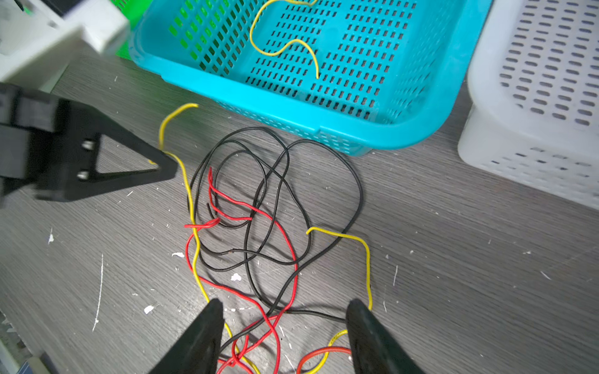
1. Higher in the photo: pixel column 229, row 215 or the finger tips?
Pixel column 229, row 215.
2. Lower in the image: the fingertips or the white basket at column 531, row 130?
The fingertips.
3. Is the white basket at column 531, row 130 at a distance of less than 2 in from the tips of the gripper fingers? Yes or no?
No.
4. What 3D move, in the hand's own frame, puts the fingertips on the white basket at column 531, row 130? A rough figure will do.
11 cm to the right, 7 cm up and 4 cm forward.
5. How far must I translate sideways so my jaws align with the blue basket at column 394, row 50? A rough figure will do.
12 cm to the right.
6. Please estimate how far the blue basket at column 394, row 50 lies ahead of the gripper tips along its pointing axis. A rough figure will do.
22 cm.
